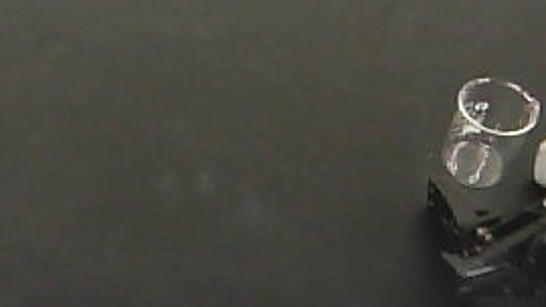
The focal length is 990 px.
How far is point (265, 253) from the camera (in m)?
0.617
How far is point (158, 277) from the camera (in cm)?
61.0
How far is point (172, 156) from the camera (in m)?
0.673
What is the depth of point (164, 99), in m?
0.704
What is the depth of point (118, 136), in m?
0.686
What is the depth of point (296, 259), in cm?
61.7
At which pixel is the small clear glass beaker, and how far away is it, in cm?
(490, 112), 65.2 cm
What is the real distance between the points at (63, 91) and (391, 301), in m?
0.271
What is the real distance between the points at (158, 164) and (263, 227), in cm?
8.5
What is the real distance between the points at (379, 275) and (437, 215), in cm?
5.7
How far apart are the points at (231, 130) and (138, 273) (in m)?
0.132
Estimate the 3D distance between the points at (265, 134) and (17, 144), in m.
0.169
